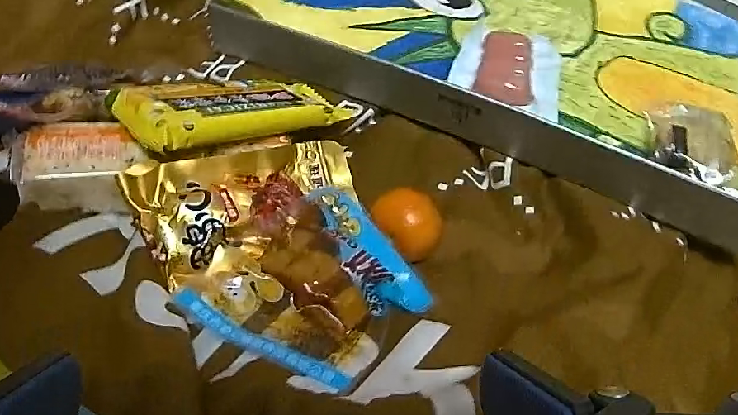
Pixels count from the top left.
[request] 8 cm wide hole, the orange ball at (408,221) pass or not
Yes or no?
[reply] yes
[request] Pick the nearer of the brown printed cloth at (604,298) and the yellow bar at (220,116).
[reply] the brown printed cloth
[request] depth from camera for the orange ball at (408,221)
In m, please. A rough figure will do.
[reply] ~0.26 m
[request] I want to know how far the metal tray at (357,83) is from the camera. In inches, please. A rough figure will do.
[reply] ~13 in
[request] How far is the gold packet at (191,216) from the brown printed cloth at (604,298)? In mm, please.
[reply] ~166 mm
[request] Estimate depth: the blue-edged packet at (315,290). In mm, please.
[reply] ~230 mm
